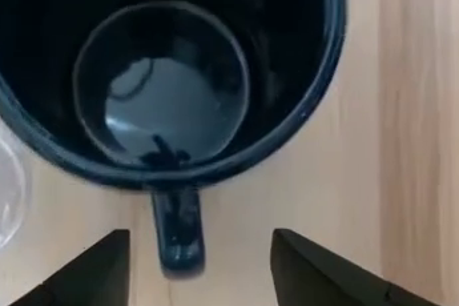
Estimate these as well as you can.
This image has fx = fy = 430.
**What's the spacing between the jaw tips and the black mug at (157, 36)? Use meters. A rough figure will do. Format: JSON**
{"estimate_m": 0.09}

